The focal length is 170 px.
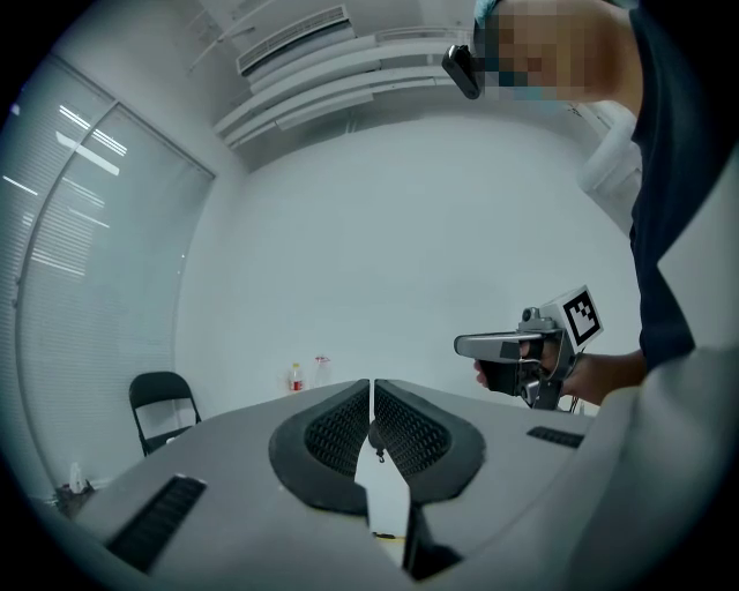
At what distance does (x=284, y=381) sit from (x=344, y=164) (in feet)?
4.553

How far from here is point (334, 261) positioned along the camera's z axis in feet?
2.921

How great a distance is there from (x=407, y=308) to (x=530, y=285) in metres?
0.589

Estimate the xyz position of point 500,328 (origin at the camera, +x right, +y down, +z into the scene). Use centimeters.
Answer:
(55.6, 14.1, 63.7)

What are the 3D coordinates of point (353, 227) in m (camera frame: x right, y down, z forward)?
(-0.088, -0.365, 0.901)

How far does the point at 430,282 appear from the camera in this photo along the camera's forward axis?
2.464 ft

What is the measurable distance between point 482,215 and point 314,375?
1.148 metres

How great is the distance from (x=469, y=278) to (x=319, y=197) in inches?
39.32

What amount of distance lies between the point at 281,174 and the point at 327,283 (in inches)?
45.25

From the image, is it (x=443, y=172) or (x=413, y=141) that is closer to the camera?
(x=443, y=172)

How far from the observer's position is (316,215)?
0.988m

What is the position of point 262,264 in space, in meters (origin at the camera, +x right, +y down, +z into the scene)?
(-0.702, -0.201, 1.025)

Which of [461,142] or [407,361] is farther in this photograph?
[461,142]

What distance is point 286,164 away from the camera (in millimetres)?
1227

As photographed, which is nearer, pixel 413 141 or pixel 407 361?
pixel 407 361

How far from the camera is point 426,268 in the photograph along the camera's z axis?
766mm

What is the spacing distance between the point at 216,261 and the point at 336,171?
1228mm

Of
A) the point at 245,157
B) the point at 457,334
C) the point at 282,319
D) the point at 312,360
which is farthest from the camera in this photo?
the point at 245,157

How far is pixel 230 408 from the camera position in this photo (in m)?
0.882

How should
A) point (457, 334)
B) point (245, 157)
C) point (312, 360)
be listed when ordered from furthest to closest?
point (245, 157) > point (312, 360) > point (457, 334)

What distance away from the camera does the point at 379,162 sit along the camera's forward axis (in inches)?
37.82

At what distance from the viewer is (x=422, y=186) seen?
0.850 meters

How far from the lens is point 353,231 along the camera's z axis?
35.30 inches
